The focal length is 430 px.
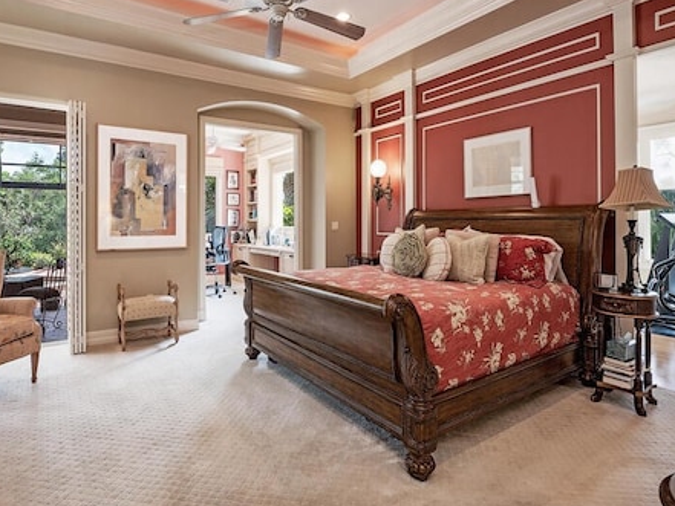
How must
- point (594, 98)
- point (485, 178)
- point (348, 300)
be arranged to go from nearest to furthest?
1. point (348, 300)
2. point (594, 98)
3. point (485, 178)

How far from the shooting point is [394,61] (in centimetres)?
488

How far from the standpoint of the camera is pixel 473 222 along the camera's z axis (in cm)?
445

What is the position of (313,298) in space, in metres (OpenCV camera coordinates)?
(-0.18, 0.31, 3.05)

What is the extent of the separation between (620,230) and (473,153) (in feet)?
5.00

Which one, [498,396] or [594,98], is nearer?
[498,396]

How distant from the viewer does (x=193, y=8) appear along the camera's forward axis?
12.6ft

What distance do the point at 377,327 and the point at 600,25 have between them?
3.26 m

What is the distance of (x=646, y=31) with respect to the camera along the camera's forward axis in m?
3.43

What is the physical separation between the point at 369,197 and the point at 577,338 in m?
3.19

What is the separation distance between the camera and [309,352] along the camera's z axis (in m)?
3.15

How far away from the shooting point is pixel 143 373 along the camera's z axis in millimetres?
3555

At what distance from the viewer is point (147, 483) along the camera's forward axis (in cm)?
212

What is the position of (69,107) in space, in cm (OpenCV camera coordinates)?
(-266, -144, 396)

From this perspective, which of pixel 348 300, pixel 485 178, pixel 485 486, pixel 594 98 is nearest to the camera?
pixel 485 486

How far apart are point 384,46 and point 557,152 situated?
2.12m

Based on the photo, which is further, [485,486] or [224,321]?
[224,321]

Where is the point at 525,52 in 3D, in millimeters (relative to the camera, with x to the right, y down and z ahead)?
(1790, -1939, 4176)

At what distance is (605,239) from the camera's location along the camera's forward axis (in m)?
3.79

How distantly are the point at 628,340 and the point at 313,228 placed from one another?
397 centimetres

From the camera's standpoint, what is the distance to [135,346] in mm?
4299

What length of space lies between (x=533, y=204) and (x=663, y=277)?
9.25ft

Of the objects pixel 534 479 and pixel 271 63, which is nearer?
pixel 534 479
